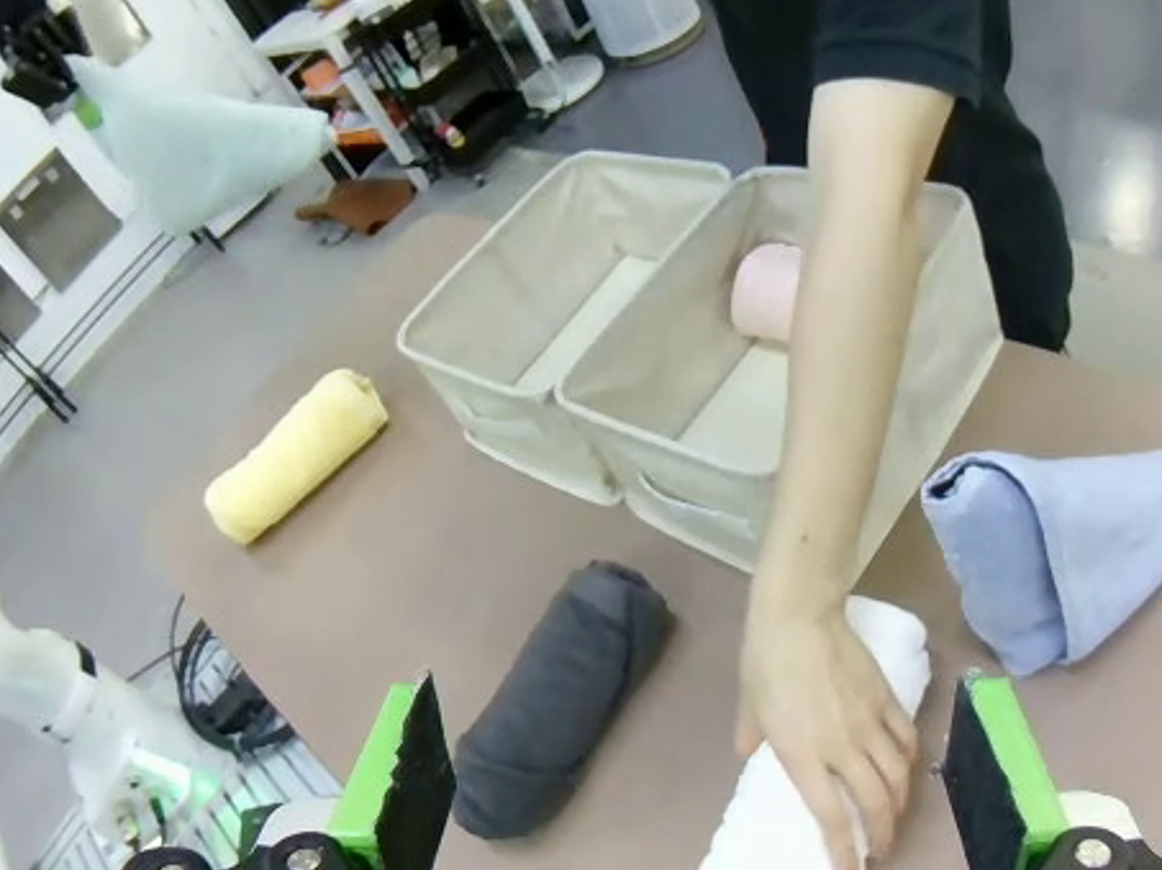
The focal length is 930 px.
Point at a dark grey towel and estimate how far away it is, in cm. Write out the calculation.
Pixel: (588, 655)
Edge pixels: (472, 833), (640, 578)
Size in the image = sqrt((640 - 472)**2 + (833 - 578)**2) = 305 px
True size ~ 20.9 cm
Depth = focal length * true size / size in the image = 930 * 20.9 / 305 = 63.7 cm
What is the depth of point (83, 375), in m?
3.654
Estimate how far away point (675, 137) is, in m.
2.867
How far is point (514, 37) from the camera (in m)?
3.266
